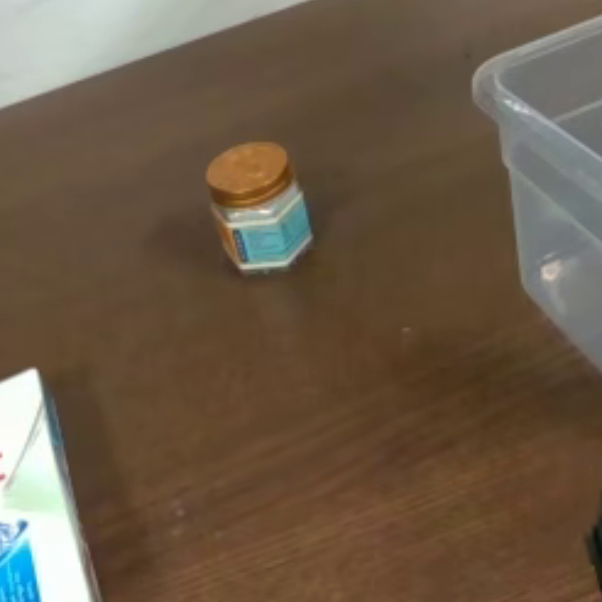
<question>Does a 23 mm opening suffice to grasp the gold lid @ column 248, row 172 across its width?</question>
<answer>No</answer>
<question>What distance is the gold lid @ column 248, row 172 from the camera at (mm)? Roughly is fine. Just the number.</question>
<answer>368</answer>
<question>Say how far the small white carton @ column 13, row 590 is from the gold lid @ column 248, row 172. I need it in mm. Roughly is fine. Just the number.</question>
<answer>199</answer>
